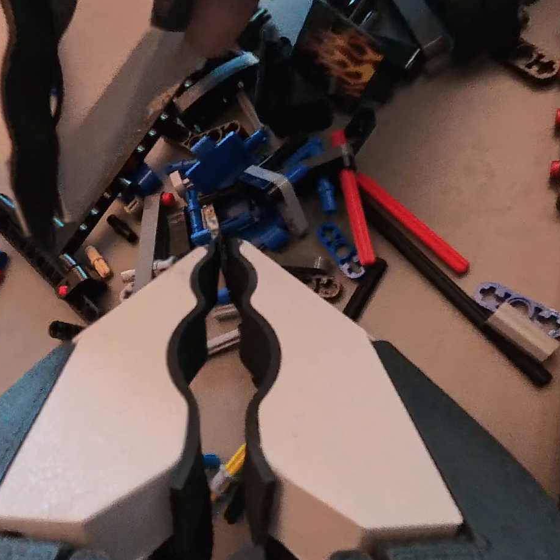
### how far away is point (x=24, y=138) from the camera in this shot
Measure in cm. Tell me briefly.
Maybe 11.4 centimetres.

### I need the actual distance from point (x=488, y=195) to point (x=24, y=138), not the on-screen one. Measure in cm. Tell me briefly.
Roughly 13.1 centimetres in a straight line.

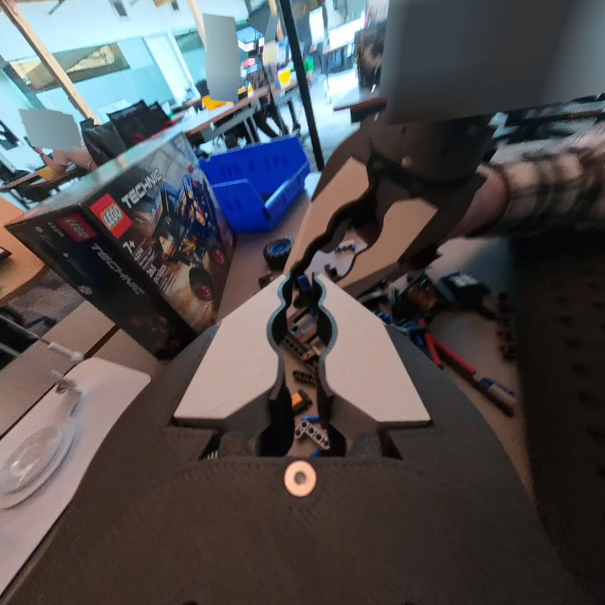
### how far away is point (x=516, y=149) from the camera in this shot
Measure in cm. Tell me briefly.
Maybe 51.2 centimetres.

### I need the actual distance from point (x=516, y=149) to point (x=263, y=54), not the on-screen one. Measure in cm. Tell me briefly.
Roughly 313.0 centimetres in a straight line.

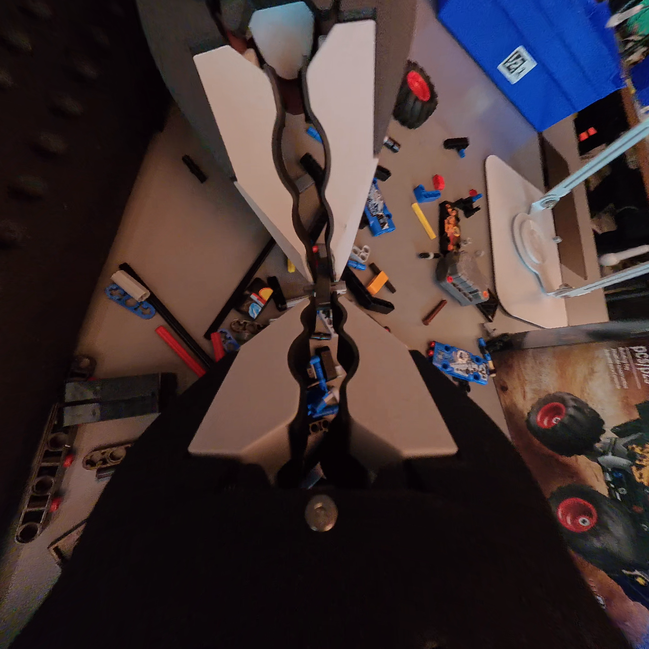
### how far away is point (x=25, y=366) from the camera in this shot
Measure in cm. Tell me briefly.
Maybe 10.2 centimetres.

### I need the actual distance from point (x=413, y=158) to point (x=595, y=211), not the on-screen one. Measure in cm. Tell me briefly.
Roughly 247.7 centimetres in a straight line.

